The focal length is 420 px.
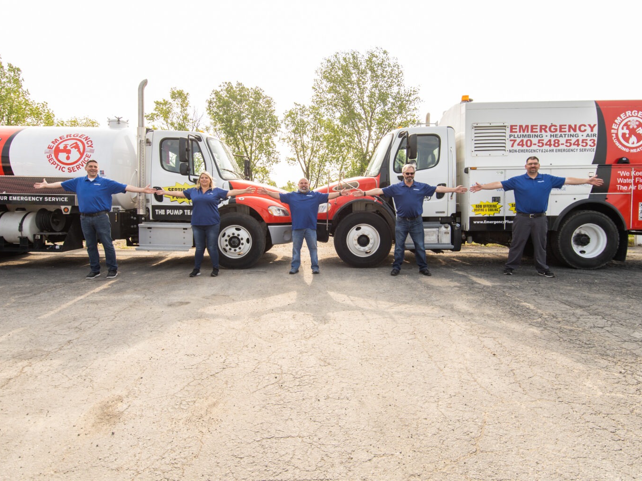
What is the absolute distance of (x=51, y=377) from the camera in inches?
129

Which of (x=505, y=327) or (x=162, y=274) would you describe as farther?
(x=162, y=274)

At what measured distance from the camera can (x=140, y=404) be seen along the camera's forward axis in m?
2.85

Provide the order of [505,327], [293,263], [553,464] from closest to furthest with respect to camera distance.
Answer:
[553,464] → [505,327] → [293,263]

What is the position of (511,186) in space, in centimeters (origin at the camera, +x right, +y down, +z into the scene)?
(332, -94, 734)

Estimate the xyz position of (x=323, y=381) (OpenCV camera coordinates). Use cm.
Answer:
(2, 109, 321)

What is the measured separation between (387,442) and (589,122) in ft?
26.0

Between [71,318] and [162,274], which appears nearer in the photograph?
[71,318]

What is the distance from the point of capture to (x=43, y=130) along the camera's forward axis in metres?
8.41

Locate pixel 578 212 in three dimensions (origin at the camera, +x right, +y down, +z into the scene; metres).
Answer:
(4.87, -0.54, 8.00)

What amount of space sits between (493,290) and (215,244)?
4699 mm

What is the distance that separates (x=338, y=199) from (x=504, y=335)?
4.59 metres

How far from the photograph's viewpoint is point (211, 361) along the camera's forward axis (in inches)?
142

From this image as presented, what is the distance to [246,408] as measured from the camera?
281 centimetres

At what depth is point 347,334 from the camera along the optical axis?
429 cm

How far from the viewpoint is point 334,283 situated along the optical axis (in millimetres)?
6738

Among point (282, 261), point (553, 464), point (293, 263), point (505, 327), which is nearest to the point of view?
point (553, 464)

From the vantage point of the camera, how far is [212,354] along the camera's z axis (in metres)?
3.74

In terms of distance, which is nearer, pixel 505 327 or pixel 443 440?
pixel 443 440

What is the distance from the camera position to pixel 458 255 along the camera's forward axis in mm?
10581

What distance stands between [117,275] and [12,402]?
16.8 ft

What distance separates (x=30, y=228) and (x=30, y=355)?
18.6ft

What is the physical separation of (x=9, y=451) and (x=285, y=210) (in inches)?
249
